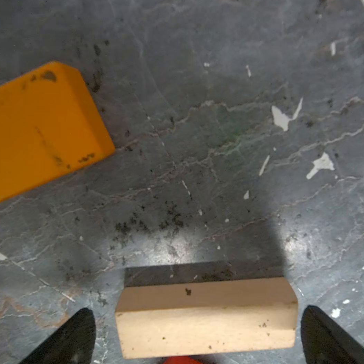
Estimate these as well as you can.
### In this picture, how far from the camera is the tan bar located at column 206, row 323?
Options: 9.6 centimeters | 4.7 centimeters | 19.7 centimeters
9.6 centimeters

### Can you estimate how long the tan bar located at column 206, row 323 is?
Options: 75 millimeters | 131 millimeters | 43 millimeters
75 millimeters

